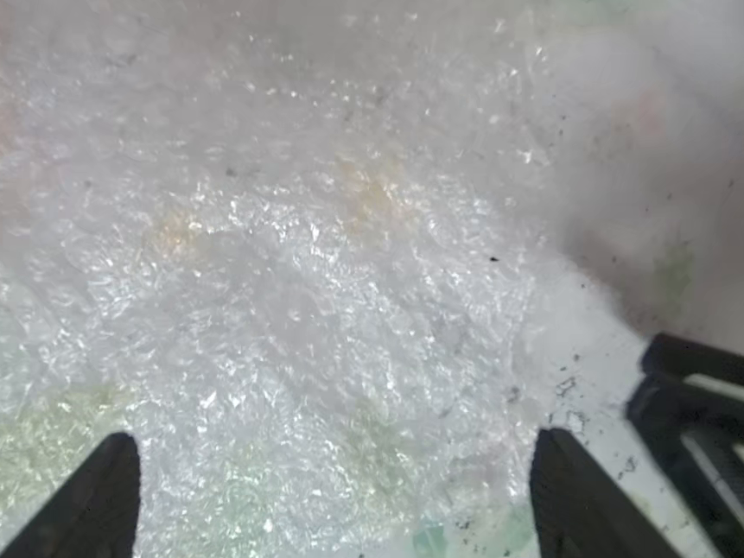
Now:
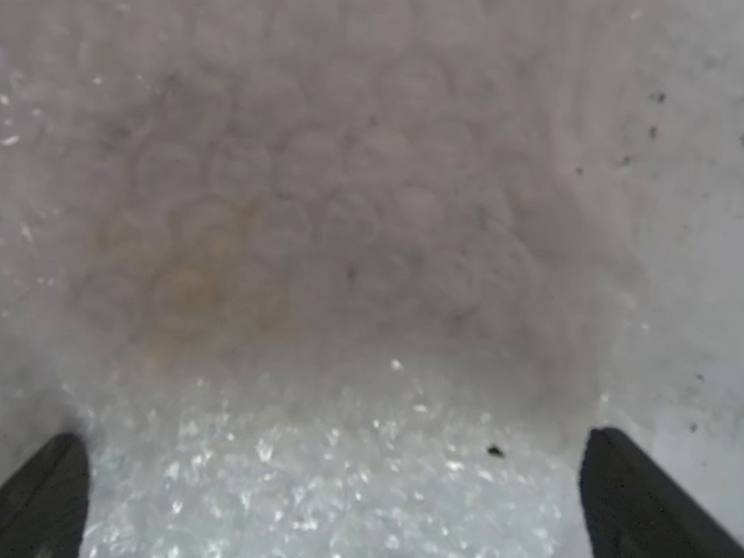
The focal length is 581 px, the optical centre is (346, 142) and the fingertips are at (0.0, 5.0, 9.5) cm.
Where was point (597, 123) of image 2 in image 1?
[538, 127]
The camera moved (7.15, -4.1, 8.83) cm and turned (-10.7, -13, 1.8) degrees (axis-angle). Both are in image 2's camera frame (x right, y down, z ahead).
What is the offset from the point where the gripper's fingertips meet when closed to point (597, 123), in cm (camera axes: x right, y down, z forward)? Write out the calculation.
Same point in image 1: (538, 127)
Lens distortion: small
Without the rotation = (538, 127) rotated by (10.7, 13, -1.8) degrees = (704, -1)
Shift in y = -1 − 123 = -124 px
Pixels from centre = -1 − 142 = -143 px
Depth = (focal length × move down − pixels from centre × move ahead) ÷ shift = (581 × (-4.1) − (-143) × 8.83) ÷ (-124) = (-2382.1 − (-1262.69)) ÷ (-124) = -1119.41 ÷ (-124) = 9.0 cm
Right of the camera = (x − centre x) × depth ÷ focal length = (597 − 346) × 9.0 ÷ 581 = 3.9 cm
Down from the camera = (y − centre y) × depth ÷ focal length = (123 − 142) × 9.0 ÷ 581 = -0.3 cm
Offset = (right, down, depth) − fingertips = (3.9, -0.3, 9.0) − (0.0, 5.0, 9.5) = (3.9, -5.3, -0.5) cm
Between the fingers? no
